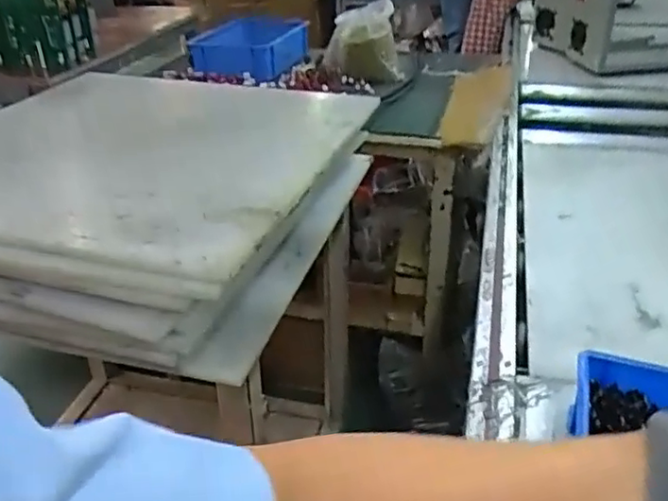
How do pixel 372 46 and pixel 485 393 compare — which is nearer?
pixel 485 393

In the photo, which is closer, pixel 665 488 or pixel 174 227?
pixel 665 488

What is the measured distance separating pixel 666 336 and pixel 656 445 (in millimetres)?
407

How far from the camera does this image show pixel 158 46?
5.245 ft

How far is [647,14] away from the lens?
2323mm

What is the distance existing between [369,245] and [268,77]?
19.41 inches

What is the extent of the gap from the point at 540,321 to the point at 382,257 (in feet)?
2.394

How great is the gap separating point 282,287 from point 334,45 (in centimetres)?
90.3

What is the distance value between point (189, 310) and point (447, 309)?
1227 millimetres

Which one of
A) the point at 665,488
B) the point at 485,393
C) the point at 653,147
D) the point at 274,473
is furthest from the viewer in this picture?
the point at 653,147

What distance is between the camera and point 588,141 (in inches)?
46.80

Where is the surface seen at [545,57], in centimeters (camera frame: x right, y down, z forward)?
(55.9, -51.0, 168.8)

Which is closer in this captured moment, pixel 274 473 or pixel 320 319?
pixel 274 473

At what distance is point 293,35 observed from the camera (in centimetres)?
158.2

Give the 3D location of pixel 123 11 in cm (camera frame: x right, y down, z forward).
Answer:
(-54.5, -61.7, 164.4)

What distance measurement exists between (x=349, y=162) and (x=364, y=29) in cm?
53.2

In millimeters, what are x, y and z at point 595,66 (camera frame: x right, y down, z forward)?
(596, -419, 1459)

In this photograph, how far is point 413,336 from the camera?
1.449 metres

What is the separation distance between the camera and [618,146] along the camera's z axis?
1.133 metres

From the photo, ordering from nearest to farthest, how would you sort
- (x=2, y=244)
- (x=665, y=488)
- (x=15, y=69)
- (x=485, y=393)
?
1. (x=665, y=488)
2. (x=485, y=393)
3. (x=2, y=244)
4. (x=15, y=69)

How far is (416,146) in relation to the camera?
1.162m

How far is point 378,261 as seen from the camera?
1.398 metres

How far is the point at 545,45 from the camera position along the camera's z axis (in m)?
1.704
